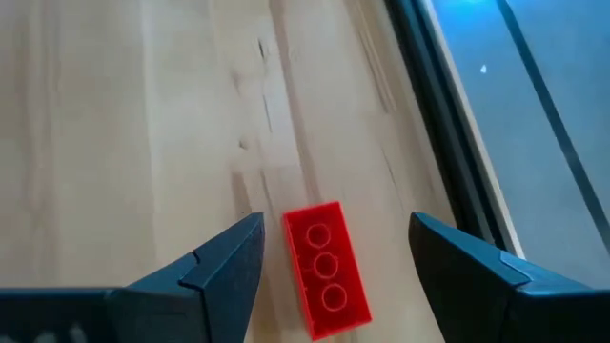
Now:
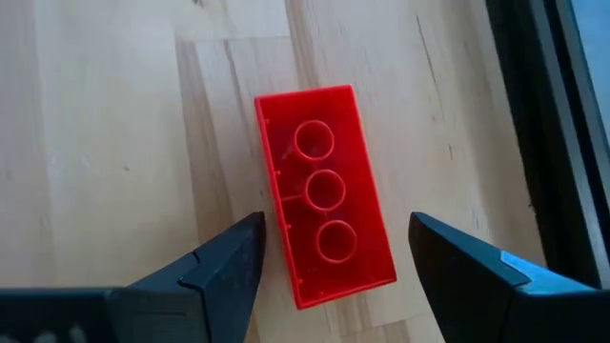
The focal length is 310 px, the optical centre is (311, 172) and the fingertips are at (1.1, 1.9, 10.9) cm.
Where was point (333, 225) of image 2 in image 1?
[332, 287]
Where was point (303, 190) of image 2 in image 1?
[313, 265]
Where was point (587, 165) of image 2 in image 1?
[491, 227]
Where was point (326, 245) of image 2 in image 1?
[328, 300]
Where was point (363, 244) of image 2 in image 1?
[350, 299]
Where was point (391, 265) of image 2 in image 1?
[368, 312]
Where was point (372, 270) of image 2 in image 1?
[356, 315]
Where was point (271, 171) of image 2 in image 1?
[293, 254]
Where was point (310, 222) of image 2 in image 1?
[318, 286]
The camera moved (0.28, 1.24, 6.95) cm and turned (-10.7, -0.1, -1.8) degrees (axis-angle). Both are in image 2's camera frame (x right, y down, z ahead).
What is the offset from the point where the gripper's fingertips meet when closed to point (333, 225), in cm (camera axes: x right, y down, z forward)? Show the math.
Match in image 1: (332, 287)
Lens distortion: small
Without the rotation = (332, 287) rotated by (10.7, 0.1, 1.8) degrees = (329, 225)
Parallax in x = 329 - 333 = -4 px, too small to triangulate
Estimated depth ≈ 9.4 cm
Right of the camera = (x - centre x) × depth / focal length = (333 - 311) × 9.4 / 310 = 0.7 cm
Down from the camera = (y - centre y) × depth / focal length = (225 - 172) × 9.4 / 310 = 1.6 cm
From the fingertips = (right, down, depth) - fingertips = (0.7, 1.6, 9.4) - (1.1, 1.9, 10.9) = (-0.4, -0.3, -1.5) cm
Would closing now pinch that exact spot? yes
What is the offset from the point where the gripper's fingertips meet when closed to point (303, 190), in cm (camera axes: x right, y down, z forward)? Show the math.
Match in image 1: (313, 265)
Lens distortion: small
Without the rotation = (313, 265) rotated by (10.7, 0.1, 1.8) degrees = (312, 205)
Parallax in y = 205 - 190 = 15 px
Pixels from centre = 205 - 172 = 33 px
Depth = (focal length × move down - pixels from centre × move ahead) / parallax = (310 × 1.24 - 33 × 6.95) / 15 = (384.4 - 229.35) / 15 = 155.05 / 15 = 10.3 cm
Right of the camera = (x - centre x) × depth / focal length = (303 - 311) × 10.3 / 310 = -0.3 cm
Down from the camera = (y - centre y) × depth / focal length = (190 - 172) × 10.3 / 310 = 0.6 cm
From the fingertips = (right, down, depth) - fingertips = (-0.3, 0.6, 10.3) - (1.1, 1.9, 10.9) = (-1.4, -1.3, -0.6) cm
Would closing now pinch that exact spot? maybe
